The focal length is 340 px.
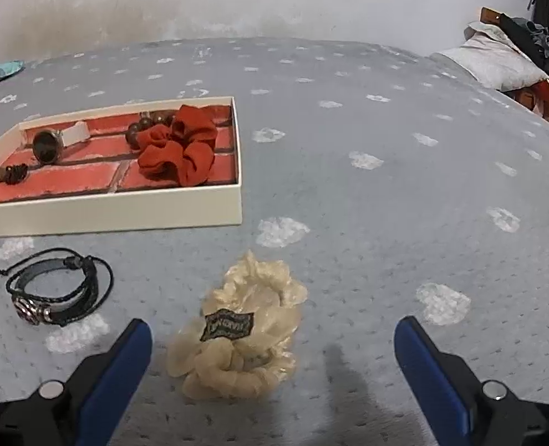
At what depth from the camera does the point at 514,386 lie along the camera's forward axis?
13.8cm

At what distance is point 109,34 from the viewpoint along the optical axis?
1186mm

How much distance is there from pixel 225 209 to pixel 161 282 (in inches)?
2.85

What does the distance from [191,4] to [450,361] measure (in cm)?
149.7

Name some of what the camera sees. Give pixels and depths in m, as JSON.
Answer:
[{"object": "cream scrunchie", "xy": [243, 332], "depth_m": 0.148}, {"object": "small dark pendant", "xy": [7, 175], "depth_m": 0.300}, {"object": "round watch", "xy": [49, 145], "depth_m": 0.328}, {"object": "red scrunchie", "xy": [182, 149], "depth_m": 0.296}]

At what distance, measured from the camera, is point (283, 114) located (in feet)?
1.54

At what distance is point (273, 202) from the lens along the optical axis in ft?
0.93

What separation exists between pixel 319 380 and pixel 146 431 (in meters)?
0.09

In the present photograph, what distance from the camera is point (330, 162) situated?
347mm

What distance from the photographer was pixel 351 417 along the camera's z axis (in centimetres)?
13.4

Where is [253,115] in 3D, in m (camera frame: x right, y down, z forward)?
(-0.030, -0.150, 0.462)

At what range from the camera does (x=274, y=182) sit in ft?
1.02

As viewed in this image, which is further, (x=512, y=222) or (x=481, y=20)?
(x=481, y=20)

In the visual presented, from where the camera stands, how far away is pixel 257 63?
78.1 cm

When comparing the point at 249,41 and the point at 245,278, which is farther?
the point at 249,41

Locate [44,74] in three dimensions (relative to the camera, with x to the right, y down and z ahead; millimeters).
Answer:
(-755, -490, 858)

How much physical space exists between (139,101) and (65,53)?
3.591ft

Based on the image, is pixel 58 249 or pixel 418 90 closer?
pixel 58 249
